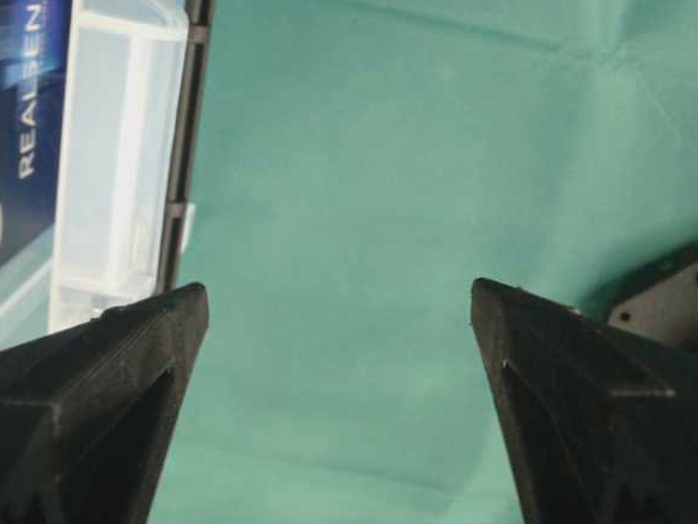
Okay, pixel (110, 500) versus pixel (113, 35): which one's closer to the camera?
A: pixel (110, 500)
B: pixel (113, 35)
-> A
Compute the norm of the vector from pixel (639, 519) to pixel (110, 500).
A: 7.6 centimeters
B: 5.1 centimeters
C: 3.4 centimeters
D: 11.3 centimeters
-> A
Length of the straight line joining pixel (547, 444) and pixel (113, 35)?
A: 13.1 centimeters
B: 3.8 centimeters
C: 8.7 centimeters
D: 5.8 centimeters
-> A
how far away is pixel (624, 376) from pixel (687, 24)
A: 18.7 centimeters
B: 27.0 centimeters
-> B
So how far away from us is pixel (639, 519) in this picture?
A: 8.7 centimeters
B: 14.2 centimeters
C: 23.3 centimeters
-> A
